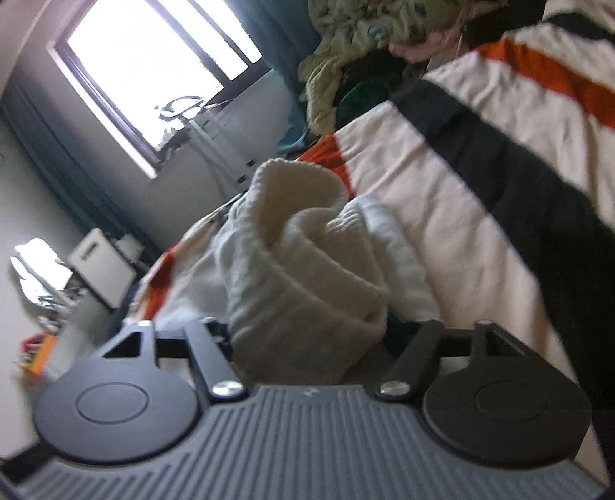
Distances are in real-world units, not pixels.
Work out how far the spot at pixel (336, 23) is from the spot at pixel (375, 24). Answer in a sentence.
distance from the spot at pixel (336, 23) to the spot at pixel (375, 24) is roughly 23.8 centimeters

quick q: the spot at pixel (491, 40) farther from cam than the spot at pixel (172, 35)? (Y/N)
N

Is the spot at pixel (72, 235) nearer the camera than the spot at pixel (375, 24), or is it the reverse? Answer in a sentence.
Comparing how far the spot at pixel (72, 235) and the spot at pixel (375, 24) are from the camera, the nearer is the spot at pixel (375, 24).

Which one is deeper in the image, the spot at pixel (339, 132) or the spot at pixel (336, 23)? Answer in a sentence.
In this photo, of the spot at pixel (336, 23) and the spot at pixel (339, 132), the more distant one is the spot at pixel (336, 23).

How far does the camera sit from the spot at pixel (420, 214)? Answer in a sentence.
From the lens, the spot at pixel (420, 214) is about 28.5 centimeters away.

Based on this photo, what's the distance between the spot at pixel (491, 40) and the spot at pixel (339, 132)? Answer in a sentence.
The real-world distance between the spot at pixel (491, 40) and the spot at pixel (339, 132) is approximately 75.3 centimeters.

